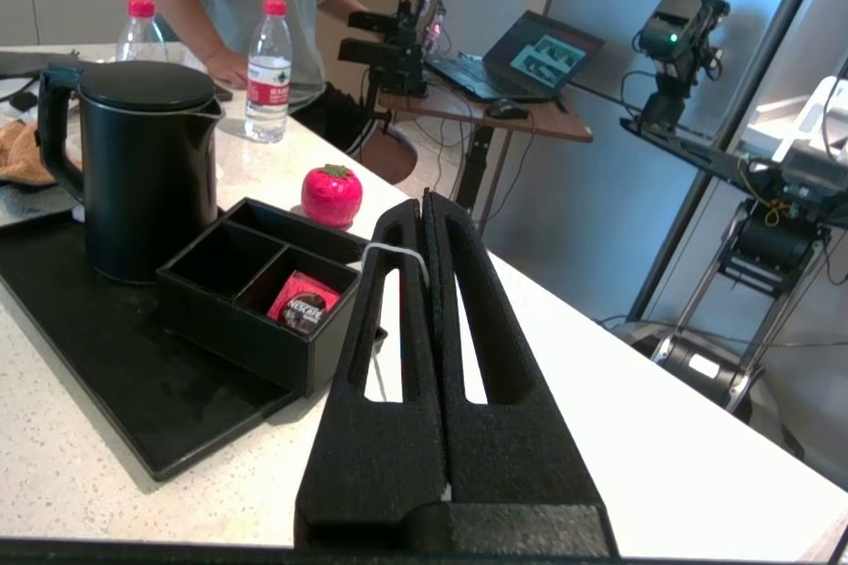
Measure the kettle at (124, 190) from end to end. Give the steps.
True span ≈ 21.3 cm
Endpoints: (119, 281), (133, 61)
Span in pixels = √((133 − 119)² + (281 − 61)²) = 220 px
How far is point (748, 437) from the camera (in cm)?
52.1
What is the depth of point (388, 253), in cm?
10.9
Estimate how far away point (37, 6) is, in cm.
195.7
